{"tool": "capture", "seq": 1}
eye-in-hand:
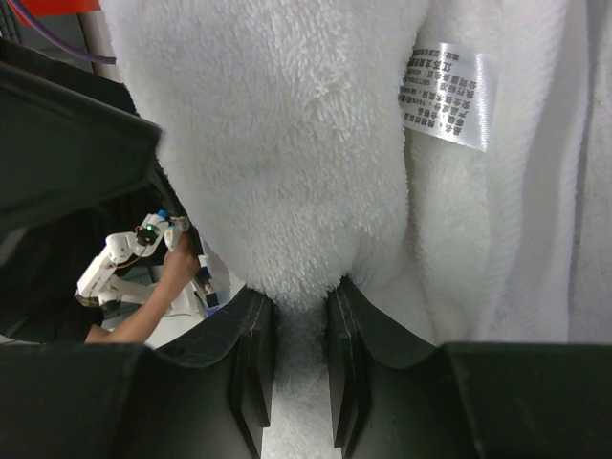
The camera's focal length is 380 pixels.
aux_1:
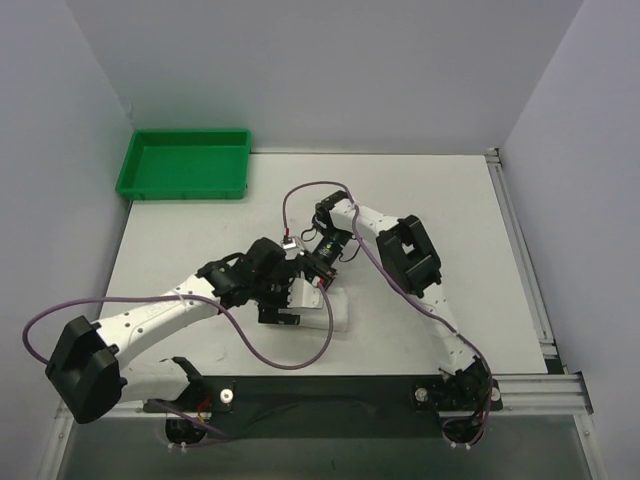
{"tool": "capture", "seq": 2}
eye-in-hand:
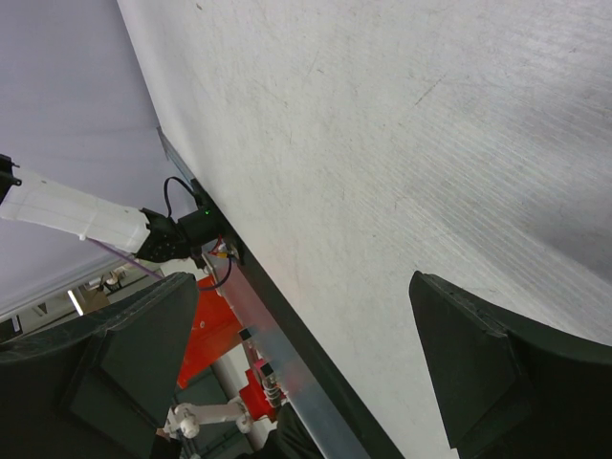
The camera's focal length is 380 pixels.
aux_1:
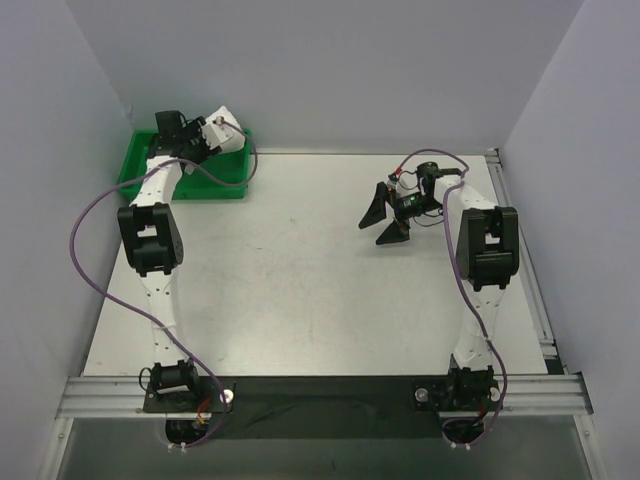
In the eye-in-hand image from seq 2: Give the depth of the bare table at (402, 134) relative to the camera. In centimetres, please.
18.3 cm
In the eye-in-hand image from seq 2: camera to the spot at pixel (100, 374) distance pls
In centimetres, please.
7.9 cm
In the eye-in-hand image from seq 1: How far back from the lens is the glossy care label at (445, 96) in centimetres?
11.7 cm
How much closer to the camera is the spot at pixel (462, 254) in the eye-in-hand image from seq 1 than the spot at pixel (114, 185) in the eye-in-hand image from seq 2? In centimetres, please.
73.7 cm
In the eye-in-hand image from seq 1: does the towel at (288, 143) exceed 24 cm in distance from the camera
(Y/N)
N
